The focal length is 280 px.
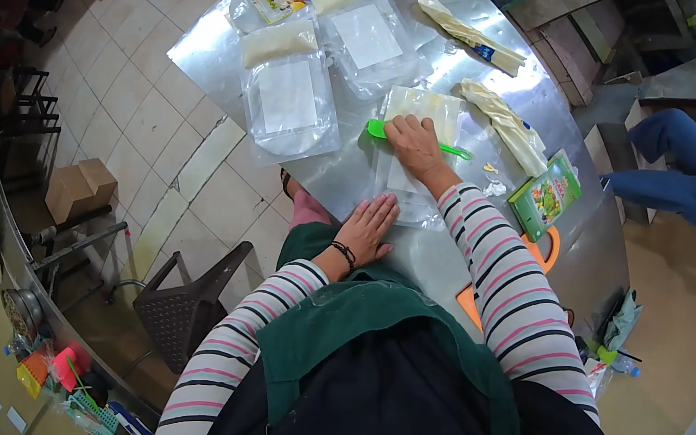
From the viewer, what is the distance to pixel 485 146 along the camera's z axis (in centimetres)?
49.5

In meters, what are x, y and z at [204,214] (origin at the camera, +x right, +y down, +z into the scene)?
(-0.668, -0.019, 1.173)

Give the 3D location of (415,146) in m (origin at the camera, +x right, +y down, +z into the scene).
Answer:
(0.106, -0.113, 0.420)

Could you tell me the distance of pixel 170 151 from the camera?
3.514 ft

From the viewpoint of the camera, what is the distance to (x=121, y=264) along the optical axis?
3.820 feet

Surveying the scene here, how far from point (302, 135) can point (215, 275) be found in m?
0.776

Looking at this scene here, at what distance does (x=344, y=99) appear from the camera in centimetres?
45.0

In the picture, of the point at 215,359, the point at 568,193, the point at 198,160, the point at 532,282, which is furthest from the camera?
the point at 198,160

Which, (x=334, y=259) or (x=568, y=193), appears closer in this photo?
(x=334, y=259)

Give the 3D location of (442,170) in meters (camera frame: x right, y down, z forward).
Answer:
(0.148, -0.074, 0.414)

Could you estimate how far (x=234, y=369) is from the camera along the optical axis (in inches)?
8.56

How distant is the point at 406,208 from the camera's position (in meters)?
0.506

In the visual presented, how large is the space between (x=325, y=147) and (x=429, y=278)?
0.322 meters

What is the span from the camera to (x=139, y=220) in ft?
3.691

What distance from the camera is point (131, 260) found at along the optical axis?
3.783 ft

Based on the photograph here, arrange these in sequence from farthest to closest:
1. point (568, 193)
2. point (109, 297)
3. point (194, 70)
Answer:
point (109, 297), point (568, 193), point (194, 70)

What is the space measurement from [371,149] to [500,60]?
1.121 ft

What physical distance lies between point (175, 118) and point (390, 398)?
1338 millimetres

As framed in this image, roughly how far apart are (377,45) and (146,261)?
1442mm

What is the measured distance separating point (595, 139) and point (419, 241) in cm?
121.0

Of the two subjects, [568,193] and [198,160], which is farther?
[198,160]

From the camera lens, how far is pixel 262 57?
413 millimetres

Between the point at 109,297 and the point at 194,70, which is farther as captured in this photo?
the point at 109,297
